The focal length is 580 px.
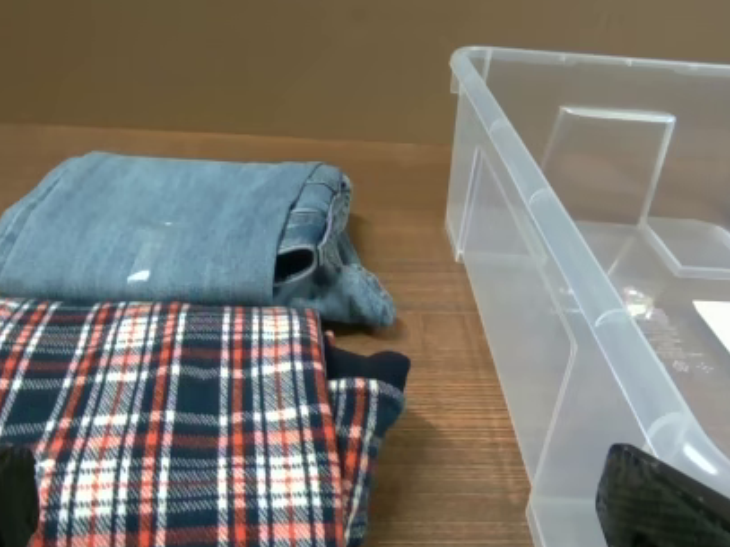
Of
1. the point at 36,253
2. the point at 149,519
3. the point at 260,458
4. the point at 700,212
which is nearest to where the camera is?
the point at 149,519

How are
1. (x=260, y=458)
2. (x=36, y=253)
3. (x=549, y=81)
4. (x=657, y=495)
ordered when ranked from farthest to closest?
(x=549, y=81) → (x=36, y=253) → (x=260, y=458) → (x=657, y=495)

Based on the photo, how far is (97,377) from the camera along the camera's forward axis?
0.26 m

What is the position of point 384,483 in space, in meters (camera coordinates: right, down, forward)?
(0.009, 0.102, 0.286)

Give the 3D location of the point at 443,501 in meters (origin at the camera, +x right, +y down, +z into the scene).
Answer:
(0.037, 0.109, 0.282)

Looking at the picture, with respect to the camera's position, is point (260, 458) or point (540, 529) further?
point (540, 529)

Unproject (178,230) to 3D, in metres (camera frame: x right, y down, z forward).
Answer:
(-0.118, -0.027, 0.360)

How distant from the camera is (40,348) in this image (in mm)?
271

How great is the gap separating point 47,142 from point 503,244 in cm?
46.3

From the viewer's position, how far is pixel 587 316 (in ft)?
0.63

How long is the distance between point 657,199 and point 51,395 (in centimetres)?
47.7

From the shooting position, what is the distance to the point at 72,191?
15.15 inches

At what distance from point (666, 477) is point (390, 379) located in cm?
20.0

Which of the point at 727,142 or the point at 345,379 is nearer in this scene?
the point at 345,379

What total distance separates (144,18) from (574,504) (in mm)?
528

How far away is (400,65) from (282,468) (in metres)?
0.45

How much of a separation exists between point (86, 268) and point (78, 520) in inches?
6.67

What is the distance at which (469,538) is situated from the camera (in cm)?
26.8

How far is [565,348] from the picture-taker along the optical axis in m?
0.24

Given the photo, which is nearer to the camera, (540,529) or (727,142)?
(540,529)

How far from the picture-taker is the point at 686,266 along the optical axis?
0.46 metres

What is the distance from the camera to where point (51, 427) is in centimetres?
23.6

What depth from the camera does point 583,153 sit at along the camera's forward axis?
0.48 m
